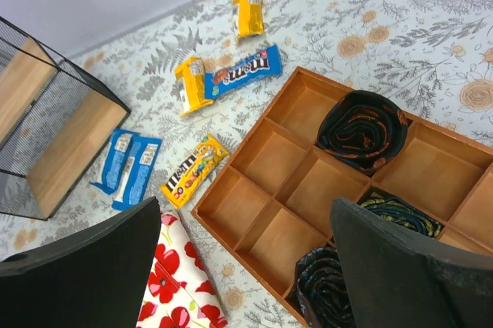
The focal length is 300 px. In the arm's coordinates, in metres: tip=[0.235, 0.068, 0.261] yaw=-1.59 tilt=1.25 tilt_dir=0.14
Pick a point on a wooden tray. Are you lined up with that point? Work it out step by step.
Wooden tray: pixel (262, 208)
Going straight down, the gripper lands at: (337, 244)
Gap right in the picture ≈ -0.085 m
Gap up in the picture ≈ 0.046 m
Picture right, in the arm's axes = (cos(yaw), sin(yaw)) = (cos(-1.59), sin(-1.59)) = (-0.019, -1.000)
Picture up, in the arm's axes = (-sin(yaw), cos(yaw)) = (1.000, -0.019)
Move = gap right × picture right + gap up × picture up = -0.085 × (-0.019, -1.000) + 0.046 × (1.000, -0.019) = (0.048, 0.084) m
Goal = tip + move = (0.235, 0.068) + (0.048, 0.084) = (0.283, 0.152) m
Length of the move = √(0.048² + 0.084²) = 0.097 m
Lined up (within 0.02 m)? 0.097 ≥ 0.02, so no
